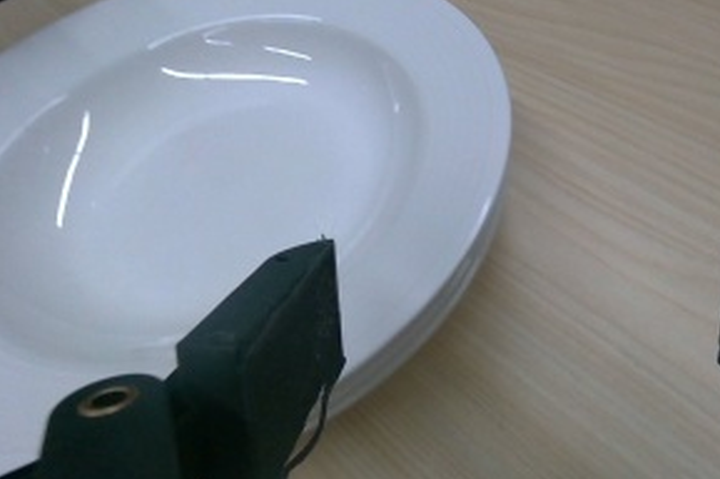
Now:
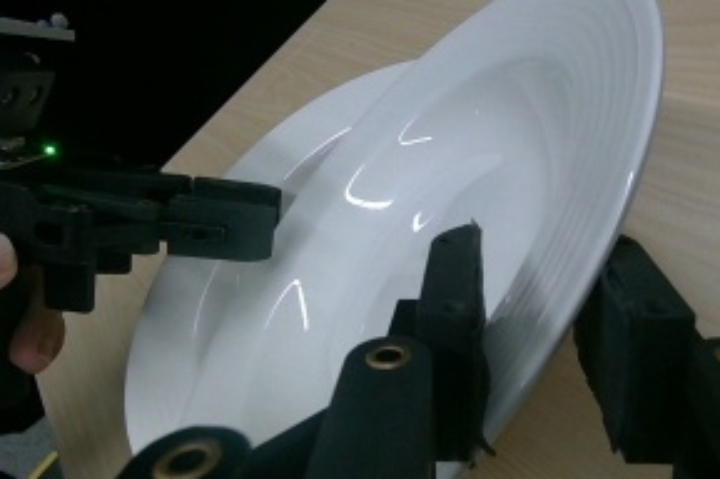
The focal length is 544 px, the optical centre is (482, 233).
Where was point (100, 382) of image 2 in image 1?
out of view
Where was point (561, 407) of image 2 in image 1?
[434, 373]
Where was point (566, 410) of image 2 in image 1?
[439, 376]
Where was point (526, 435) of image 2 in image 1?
[392, 396]
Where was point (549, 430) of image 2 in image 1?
[417, 394]
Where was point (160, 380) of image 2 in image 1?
out of view
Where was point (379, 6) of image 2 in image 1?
out of view
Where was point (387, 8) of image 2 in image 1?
out of view
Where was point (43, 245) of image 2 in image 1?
out of view
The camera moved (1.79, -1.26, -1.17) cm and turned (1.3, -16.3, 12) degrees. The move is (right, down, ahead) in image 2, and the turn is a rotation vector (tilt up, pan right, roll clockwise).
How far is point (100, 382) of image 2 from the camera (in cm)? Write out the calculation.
In image 1: out of view, so can't triangulate
Depth ≈ 30.6 cm
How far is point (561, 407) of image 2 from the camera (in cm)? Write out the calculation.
In image 1: (434, 373)
Lens distortion: small
Corrected for the turn = (434, 373) rotated by (-1.3, 16.3, -12) degrees = (622, 380)
Shift in x = 622 − 561 = 61 px
Pixels from centre = 622 − 482 = 140 px
Depth = (focal length × move right − pixels from centre × move ahead) / shift = (544 × 1.79 − 140 × (-1.17)) / 61 = (973.76 − (-163.8)) / 61 = 1137.56 / 61 = 18.6 cm
